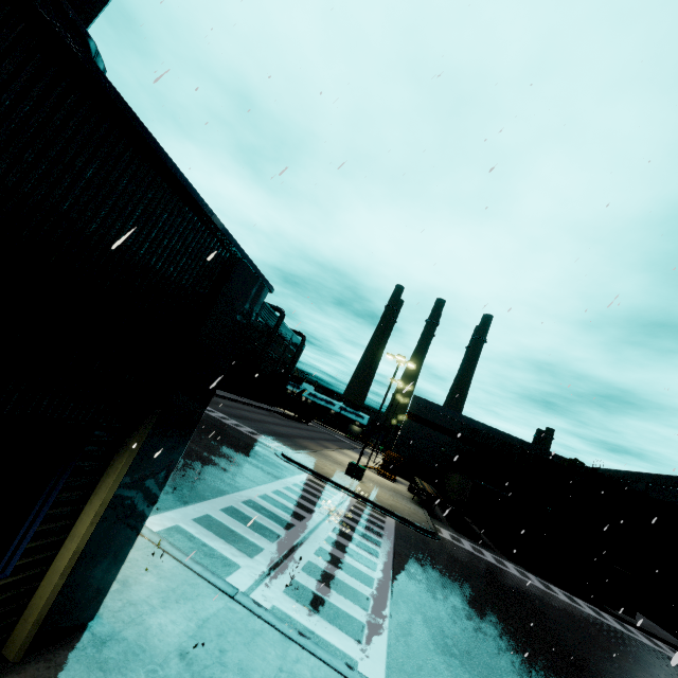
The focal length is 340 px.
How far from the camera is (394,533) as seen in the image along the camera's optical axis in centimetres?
1650

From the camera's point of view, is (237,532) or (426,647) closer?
(426,647)

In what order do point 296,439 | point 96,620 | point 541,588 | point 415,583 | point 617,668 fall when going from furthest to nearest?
point 296,439
point 541,588
point 617,668
point 415,583
point 96,620

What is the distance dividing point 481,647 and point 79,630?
970 centimetres

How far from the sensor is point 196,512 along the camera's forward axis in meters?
9.14

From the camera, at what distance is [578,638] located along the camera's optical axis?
13.6 m

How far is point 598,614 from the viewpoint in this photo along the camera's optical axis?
19.5 metres

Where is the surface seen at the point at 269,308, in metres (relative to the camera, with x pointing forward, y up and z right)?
(55.44, 4.94, -11.35)

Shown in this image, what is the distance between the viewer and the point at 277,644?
211 inches

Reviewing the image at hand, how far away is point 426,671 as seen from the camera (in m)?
6.93

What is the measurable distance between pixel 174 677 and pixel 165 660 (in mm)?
252

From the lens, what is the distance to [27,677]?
3369 millimetres

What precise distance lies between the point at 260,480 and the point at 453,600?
8.50 m

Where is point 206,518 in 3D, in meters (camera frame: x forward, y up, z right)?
(9.03, -4.78, -3.54)

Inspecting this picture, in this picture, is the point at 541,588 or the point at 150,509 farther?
the point at 541,588

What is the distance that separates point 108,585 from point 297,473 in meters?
16.2

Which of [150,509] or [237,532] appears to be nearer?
[150,509]

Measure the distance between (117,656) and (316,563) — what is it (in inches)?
249

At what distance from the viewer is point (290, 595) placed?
7.33 m

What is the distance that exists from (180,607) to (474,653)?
25.4ft

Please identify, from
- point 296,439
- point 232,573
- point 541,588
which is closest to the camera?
point 232,573

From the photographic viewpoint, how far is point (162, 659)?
4215 millimetres

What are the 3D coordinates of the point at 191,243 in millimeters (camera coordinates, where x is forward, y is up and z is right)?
(3820, 1080, -1665)
